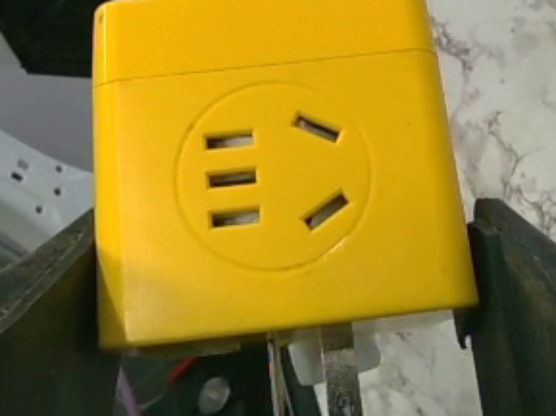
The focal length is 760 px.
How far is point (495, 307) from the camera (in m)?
0.118
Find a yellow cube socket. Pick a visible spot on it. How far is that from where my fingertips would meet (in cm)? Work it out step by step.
Where the fingertips would meet: pixel (312, 214), depth ~ 14.9 cm
Yellow cube socket: pixel (274, 172), depth ~ 11.8 cm
Forward = object depth - fingertip depth = 11.8 - 14.9 = -3.1 cm
Right of the fingertips ~ -0.5 cm
Down from the fingertips ~ -1.1 cm
Straight-line distance = sqrt(forward**2 + right**2 + down**2) = sqrt((-3.1)**2 + (-0.5)**2 + (-1.1)**2) = 3.3 cm
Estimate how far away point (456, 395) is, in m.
0.464
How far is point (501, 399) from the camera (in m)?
0.118
